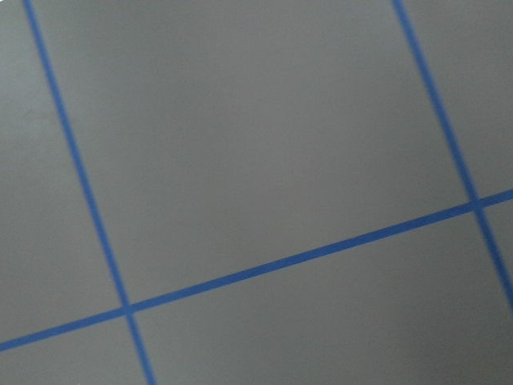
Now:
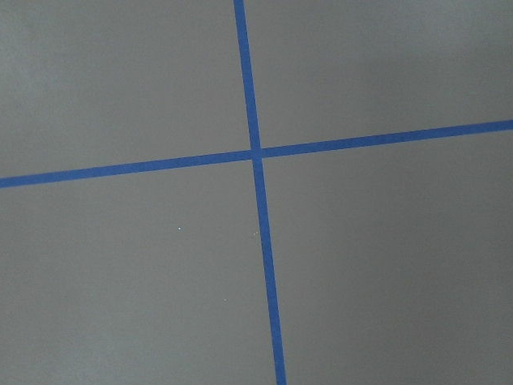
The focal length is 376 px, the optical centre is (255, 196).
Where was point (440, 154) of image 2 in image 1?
[317, 270]
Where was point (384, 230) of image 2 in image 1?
[276, 355]
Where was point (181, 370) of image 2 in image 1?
out of view
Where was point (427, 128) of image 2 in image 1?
[298, 247]
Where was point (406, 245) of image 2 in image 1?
[300, 366]
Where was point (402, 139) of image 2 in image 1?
[275, 262]
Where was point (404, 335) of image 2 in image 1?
out of view
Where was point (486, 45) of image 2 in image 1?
[344, 149]
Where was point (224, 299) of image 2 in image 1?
out of view
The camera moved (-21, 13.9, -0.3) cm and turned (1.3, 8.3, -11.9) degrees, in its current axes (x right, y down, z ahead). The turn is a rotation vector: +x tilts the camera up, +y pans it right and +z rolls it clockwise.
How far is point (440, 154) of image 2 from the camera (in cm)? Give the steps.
Same point in image 1: (317, 270)
Lens distortion: small
Corrected for the turn = (317, 270) rotated by (-1.3, -8.3, 11.9) degrees = (245, 284)
Disparity in x = 245 - 440 = -195 px
Pixels from centre = 245 - 255 = -10 px
Depth = (focal length * move right - pixels from centre * move ahead) / disparity = (376 * (-21) - (-10) * (-0.3)) / (-195) = (-7896 - 3) / (-195) = -7899 / (-195) = 40.5 cm
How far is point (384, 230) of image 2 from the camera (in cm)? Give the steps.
Same point in image 1: (276, 355)
Lens distortion: small
Corrected for the turn = (276, 355) rotated by (-1.3, -8.3, 11.9) degrees = (187, 362)
Disparity in x = 187 - 384 = -197 px
Pixels from centre = 187 - 255 = -68 px
Depth = (focal length * move right - pixels from centre * move ahead) / disparity = (376 * (-21) - (-68) * (-0.3)) / (-197) = (-7896 - 20.4) / (-197) = -7916.4 / (-197) = 40.2 cm
